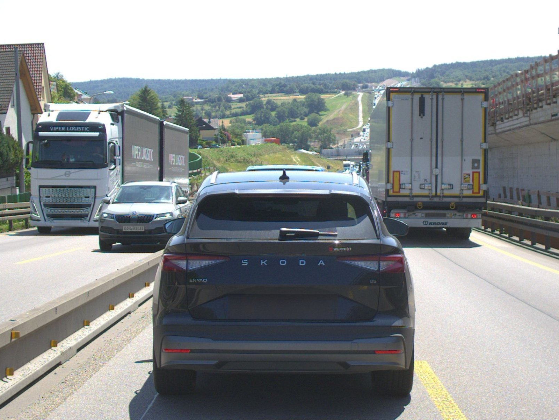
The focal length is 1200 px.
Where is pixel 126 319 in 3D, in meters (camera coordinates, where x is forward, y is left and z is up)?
(13.10, 1.68, -1.19)

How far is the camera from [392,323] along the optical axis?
748cm

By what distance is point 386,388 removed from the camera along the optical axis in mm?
8014

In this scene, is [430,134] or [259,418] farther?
[430,134]

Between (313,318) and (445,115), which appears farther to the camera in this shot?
(445,115)

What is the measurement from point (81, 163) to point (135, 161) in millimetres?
1657

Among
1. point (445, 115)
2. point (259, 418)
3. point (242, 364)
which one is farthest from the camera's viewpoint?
point (445, 115)

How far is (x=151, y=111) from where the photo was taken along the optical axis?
41450 mm

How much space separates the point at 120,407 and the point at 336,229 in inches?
79.5

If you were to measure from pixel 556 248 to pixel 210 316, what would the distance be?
22333mm

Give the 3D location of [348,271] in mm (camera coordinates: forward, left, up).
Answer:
(7404, -427, -374)

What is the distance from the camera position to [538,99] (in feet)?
154

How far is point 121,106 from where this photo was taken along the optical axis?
3828 cm

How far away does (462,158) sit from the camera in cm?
3007

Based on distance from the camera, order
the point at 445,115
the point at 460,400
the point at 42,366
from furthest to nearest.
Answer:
the point at 445,115 → the point at 42,366 → the point at 460,400

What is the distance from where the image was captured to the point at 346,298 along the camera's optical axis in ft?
24.3

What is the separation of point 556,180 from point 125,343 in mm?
40562

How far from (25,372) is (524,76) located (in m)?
43.1

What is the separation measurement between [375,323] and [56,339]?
11.3ft

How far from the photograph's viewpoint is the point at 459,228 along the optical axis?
3341cm

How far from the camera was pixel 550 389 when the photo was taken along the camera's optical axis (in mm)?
8955

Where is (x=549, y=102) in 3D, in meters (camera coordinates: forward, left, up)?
(44.10, -9.97, 3.93)

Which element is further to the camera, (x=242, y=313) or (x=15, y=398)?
(x=15, y=398)
